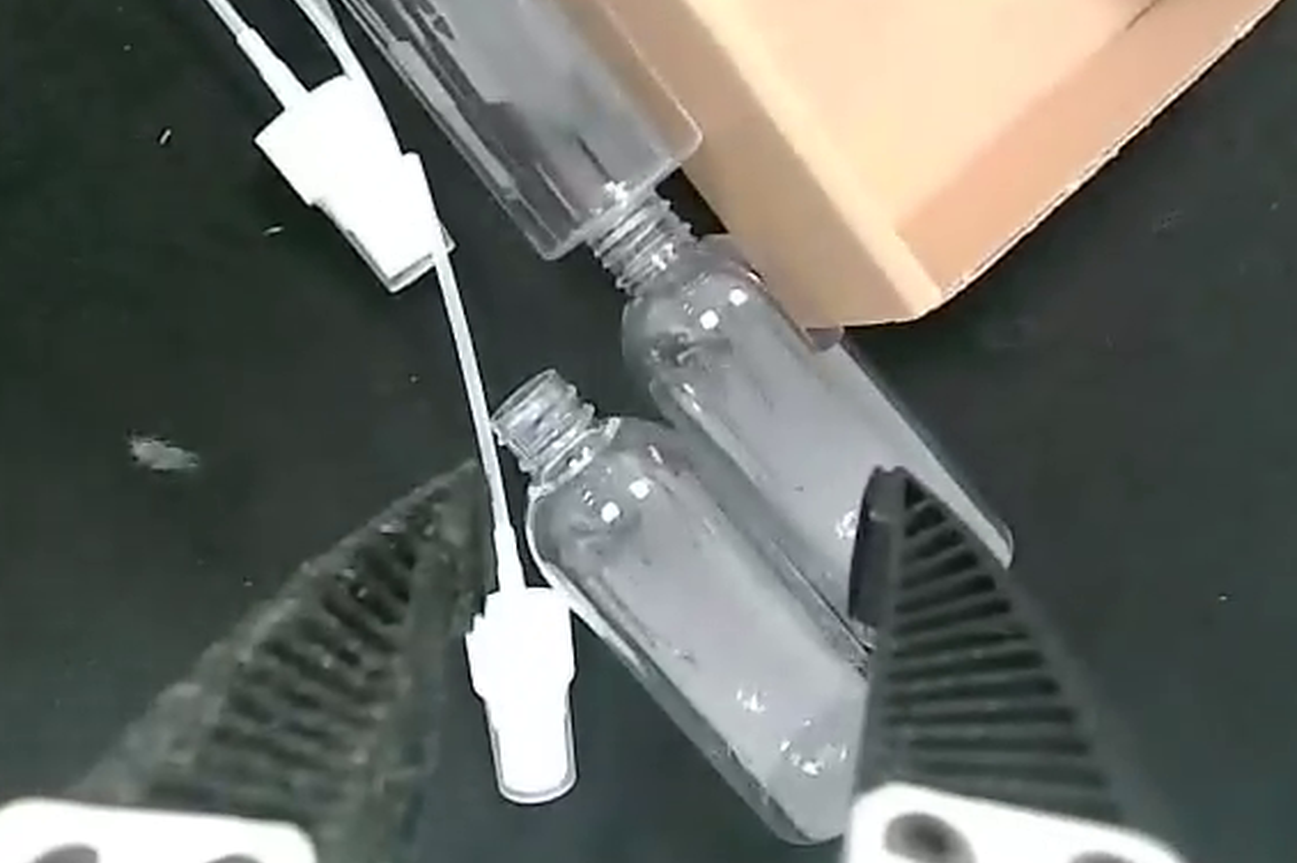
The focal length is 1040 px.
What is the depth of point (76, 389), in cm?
21.3
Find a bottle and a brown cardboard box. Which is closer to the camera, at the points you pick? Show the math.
Bottle: at (721, 632), depth ≈ 21.4 cm
Brown cardboard box: at (910, 24), depth ≈ 26.1 cm
Comparison: 21.4 < 26.1
Closer: bottle
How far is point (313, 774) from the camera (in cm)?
9.0
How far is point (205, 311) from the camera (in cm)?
21.9
